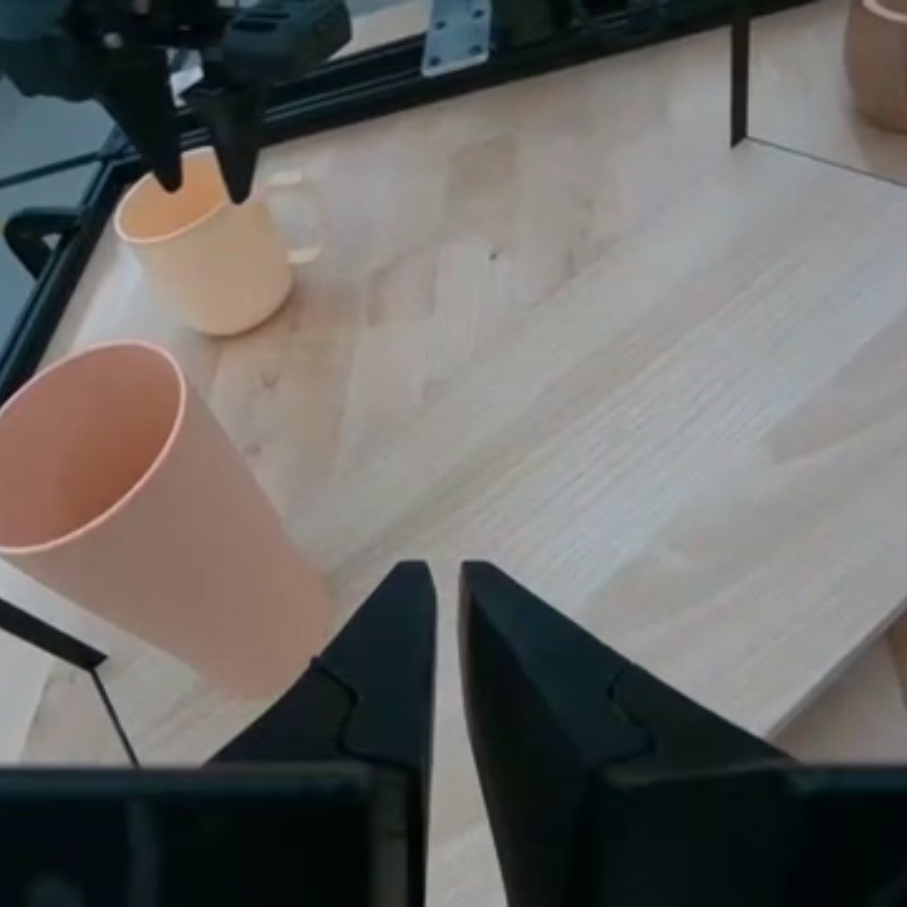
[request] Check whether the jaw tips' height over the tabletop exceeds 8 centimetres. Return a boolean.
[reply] True.
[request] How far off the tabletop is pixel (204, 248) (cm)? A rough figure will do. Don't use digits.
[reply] Three centimetres.
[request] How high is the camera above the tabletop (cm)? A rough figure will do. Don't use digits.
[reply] Twenty-seven centimetres.
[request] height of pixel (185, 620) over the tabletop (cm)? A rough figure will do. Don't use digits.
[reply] Seven centimetres.
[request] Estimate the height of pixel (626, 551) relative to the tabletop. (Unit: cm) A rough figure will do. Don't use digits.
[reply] Zero centimetres.
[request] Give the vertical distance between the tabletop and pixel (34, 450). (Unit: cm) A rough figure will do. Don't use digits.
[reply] Eleven centimetres.
